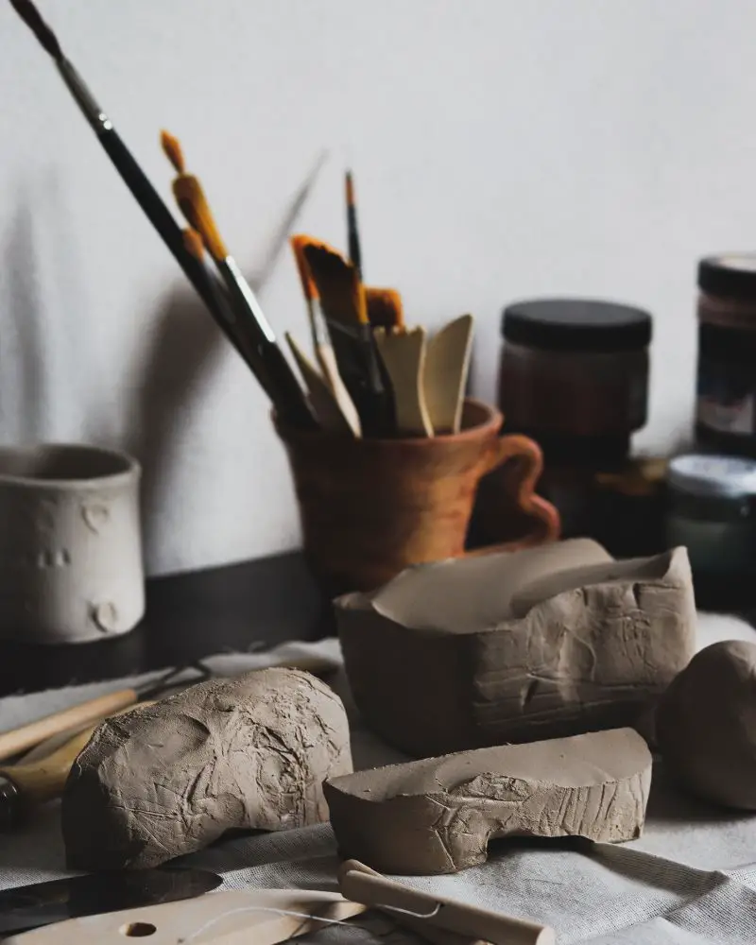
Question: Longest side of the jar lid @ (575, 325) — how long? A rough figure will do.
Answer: In real life, the jar lid @ (575, 325) is about 3 inches long.

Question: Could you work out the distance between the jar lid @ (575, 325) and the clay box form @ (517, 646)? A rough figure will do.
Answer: The actual distance between the jar lid @ (575, 325) and the clay box form @ (517, 646) is close to 13 inches.

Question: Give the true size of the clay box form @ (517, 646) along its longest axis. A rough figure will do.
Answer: End to end, the clay box form @ (517, 646) spans about 6 inches.

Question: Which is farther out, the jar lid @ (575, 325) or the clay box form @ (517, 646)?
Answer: Ranking the jar lid @ (575, 325) and the clay box form @ (517, 646) by depth, the farther comes out as the jar lid.

